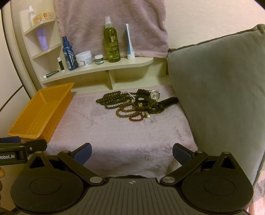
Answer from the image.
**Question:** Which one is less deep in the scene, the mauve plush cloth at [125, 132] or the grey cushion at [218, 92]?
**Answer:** grey cushion

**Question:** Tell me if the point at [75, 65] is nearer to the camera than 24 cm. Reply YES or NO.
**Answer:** NO

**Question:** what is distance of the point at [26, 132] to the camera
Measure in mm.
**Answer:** 339

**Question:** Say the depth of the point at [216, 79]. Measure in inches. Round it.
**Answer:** 8

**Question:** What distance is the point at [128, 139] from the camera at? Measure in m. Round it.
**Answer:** 0.29

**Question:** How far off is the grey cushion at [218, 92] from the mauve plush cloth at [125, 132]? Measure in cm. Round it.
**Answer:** 24

